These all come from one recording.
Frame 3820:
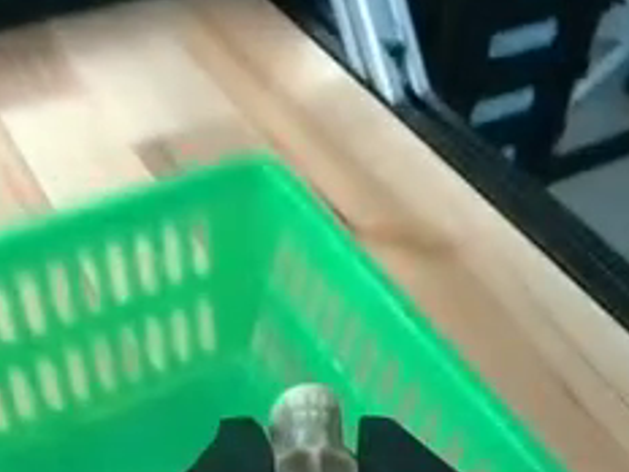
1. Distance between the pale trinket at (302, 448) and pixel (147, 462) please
11.9 centimeters.
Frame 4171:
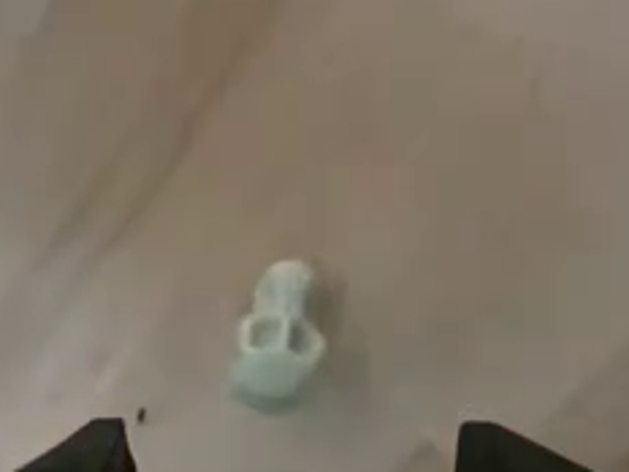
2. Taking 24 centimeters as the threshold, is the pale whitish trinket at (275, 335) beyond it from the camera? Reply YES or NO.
NO.
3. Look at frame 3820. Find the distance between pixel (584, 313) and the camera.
26.7 centimeters.
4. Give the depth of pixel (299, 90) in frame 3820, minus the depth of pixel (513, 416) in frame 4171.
20.3 centimeters.
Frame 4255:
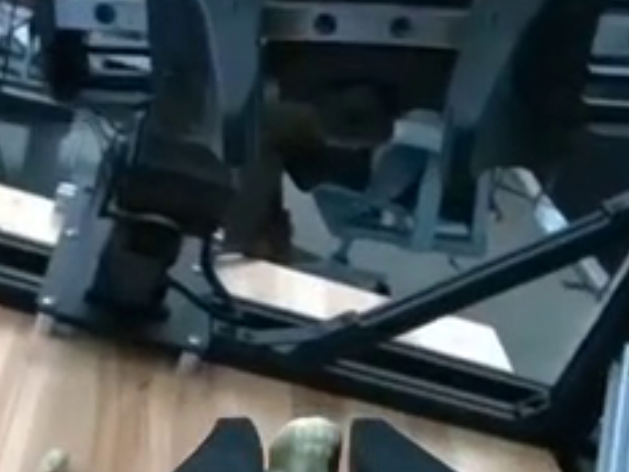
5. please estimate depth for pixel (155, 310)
64.3 centimeters.
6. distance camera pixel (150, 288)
63.2 centimeters.
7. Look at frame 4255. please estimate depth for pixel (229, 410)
61.3 centimeters.
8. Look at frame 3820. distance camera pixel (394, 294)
18.4 centimeters.
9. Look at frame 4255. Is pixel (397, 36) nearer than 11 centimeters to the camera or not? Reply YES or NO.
NO.
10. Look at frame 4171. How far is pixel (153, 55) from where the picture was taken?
11.3 centimeters.
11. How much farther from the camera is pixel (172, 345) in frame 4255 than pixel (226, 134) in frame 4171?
51.4 centimeters.
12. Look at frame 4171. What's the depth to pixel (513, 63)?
11.6 centimeters.
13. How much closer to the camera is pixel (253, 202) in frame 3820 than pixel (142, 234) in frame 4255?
41.2 centimeters.
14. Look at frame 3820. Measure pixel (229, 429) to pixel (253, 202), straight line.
11.6 centimeters.
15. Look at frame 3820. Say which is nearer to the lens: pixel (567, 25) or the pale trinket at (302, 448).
The pale trinket at (302, 448).
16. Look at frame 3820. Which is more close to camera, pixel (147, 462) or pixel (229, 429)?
Pixel (229, 429).
